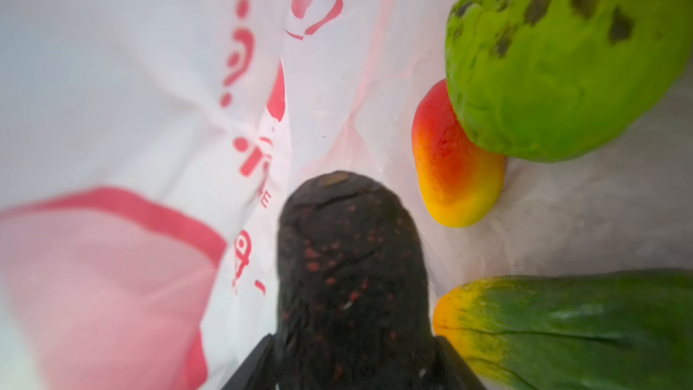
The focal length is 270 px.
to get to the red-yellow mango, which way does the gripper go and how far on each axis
right 5.2 cm, up 3.9 cm, forward 6.9 cm

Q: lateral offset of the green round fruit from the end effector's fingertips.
right 5.4 cm

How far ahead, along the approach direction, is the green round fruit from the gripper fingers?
1.2 cm

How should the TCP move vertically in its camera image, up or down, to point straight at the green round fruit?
up

